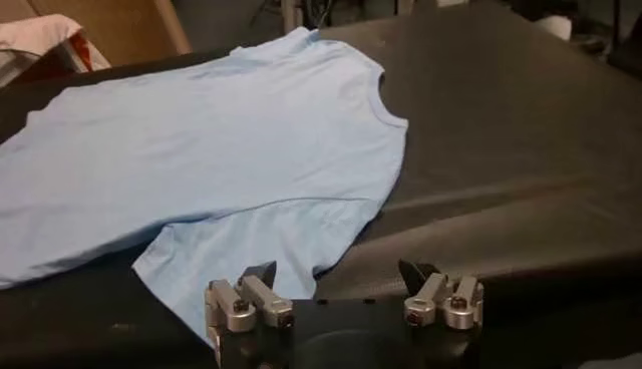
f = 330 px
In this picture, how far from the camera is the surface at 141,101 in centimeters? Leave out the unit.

50.8

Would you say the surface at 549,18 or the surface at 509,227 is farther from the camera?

surface at 549,18

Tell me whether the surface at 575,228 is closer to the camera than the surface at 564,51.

Yep.

